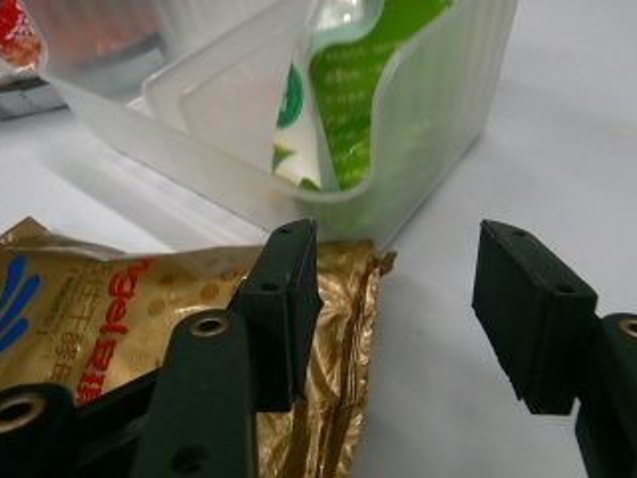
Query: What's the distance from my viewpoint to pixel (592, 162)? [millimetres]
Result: 201 millimetres, roughly.
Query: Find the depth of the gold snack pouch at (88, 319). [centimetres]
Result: Roughly 15.7 centimetres from the viewpoint.
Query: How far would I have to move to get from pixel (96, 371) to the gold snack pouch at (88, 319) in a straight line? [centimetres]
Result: Looks like 1.9 centimetres.
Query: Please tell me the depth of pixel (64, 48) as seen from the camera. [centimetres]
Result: 26.1 centimetres, roughly.
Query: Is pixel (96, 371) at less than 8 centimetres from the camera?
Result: no
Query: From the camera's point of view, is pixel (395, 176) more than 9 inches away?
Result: no
